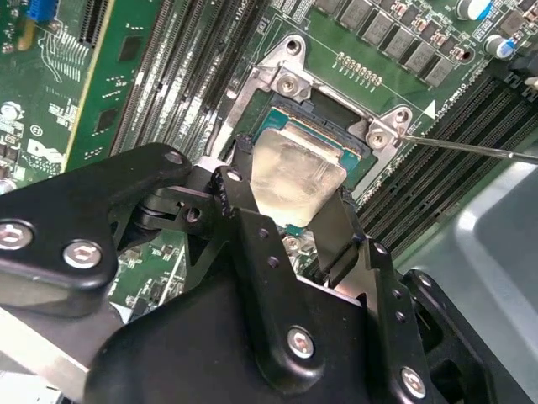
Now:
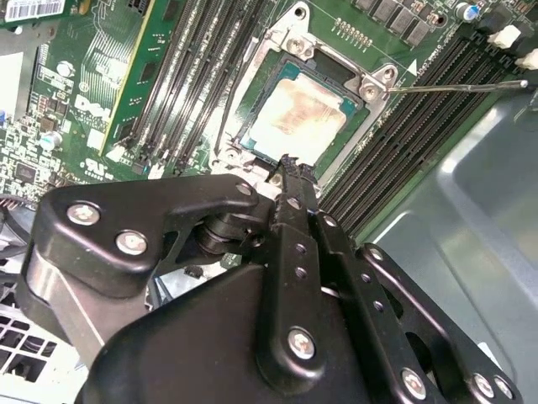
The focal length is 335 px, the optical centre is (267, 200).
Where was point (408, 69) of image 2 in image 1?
[424, 111]
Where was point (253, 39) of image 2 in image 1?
[236, 77]
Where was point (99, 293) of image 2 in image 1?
on the gripper
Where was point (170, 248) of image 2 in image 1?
on the gripper
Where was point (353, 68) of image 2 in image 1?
[358, 111]
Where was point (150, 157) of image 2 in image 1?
hidden
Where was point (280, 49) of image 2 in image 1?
[269, 89]
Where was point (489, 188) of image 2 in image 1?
[522, 257]
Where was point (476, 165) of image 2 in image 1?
[503, 223]
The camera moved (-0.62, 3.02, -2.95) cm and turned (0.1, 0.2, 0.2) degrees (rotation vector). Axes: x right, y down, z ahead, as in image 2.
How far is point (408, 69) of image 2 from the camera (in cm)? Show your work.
Match in image 1: (424, 111)
Lens distortion: small
Without the rotation = (424, 111) rotated by (-0.1, -0.2, -0.2) degrees = (422, 111)
Parallax in y = 111 - 69 = 42 px
Pixels from centre = 111 - 200 = -89 px
Depth = (focal length * move down - pixels from centre * move ahead) / parallax = (335 * 3.02 - (-89) * (-2.95)) / 42 = (1011.7 - 262.55) / 42 = 749.15 / 42 = 17.8 cm
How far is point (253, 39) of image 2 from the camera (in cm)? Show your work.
Match in image 1: (236, 77)
Lens distortion: small
Without the rotation = (236, 77) rotated by (-0.1, -0.2, -0.2) degrees = (234, 78)
Parallax in y = 78 - 39 = 39 px
Pixels from centre = 78 - 200 = -122 px
Depth = (focal length * move down - pixels from centre * move ahead) / parallax = (335 * 3.02 - (-122) * (-2.95)) / 39 = (1011.7 - 359.9) / 39 = 651.8 / 39 = 16.7 cm
